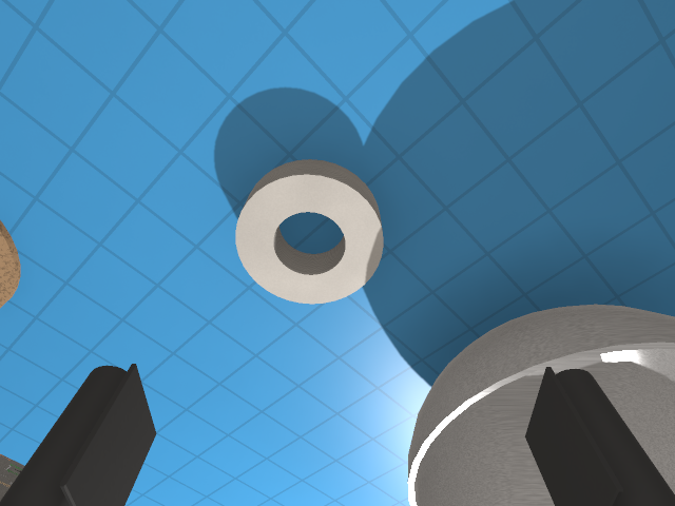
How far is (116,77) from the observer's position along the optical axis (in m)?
0.177

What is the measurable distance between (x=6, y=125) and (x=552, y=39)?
0.227 m

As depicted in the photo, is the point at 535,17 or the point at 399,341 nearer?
the point at 535,17

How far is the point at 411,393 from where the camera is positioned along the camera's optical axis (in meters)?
0.267

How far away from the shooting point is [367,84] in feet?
0.581

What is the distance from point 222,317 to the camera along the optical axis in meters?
0.240

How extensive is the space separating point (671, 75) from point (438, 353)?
167mm

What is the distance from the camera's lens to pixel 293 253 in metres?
0.213

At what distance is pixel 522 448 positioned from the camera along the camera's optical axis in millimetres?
273

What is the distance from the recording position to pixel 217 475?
12.35 inches

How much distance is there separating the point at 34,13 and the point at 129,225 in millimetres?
91

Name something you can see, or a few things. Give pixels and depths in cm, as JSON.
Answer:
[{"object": "bowl", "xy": [498, 422], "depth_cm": 27.0}]

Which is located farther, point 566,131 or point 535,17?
point 566,131

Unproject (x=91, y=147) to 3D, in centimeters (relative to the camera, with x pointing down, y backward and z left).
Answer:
(-4.7, -19.2, 10.8)

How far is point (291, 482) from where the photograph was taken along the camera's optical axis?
31.6 cm

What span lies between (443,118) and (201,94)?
10.1cm

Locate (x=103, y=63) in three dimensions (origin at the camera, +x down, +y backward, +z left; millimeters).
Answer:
(-76, -175, 93)

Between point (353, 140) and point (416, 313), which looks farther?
point (416, 313)
